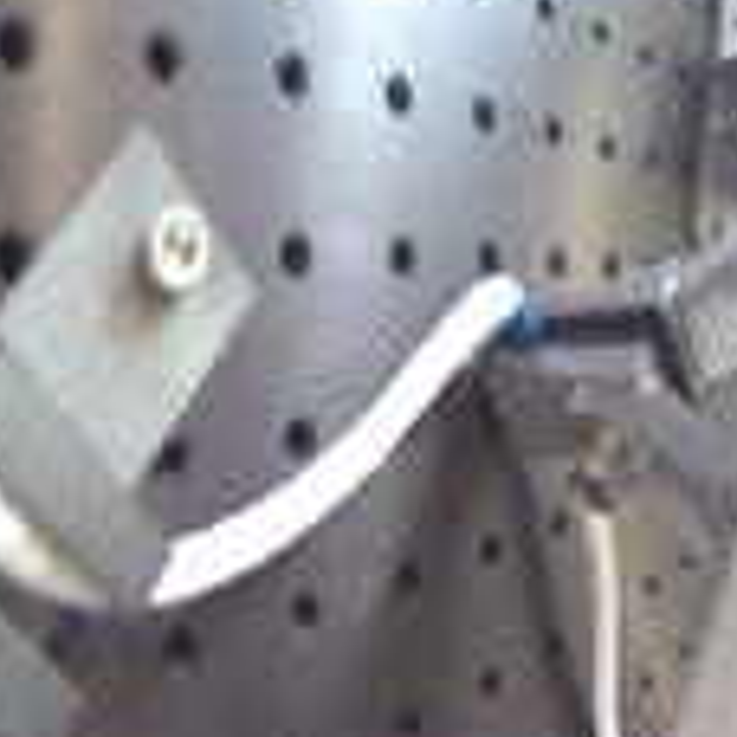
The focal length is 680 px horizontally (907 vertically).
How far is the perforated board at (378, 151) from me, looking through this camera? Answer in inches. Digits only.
5.0
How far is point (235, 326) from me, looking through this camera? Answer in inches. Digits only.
4.2
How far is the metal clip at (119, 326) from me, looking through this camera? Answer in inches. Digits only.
3.7
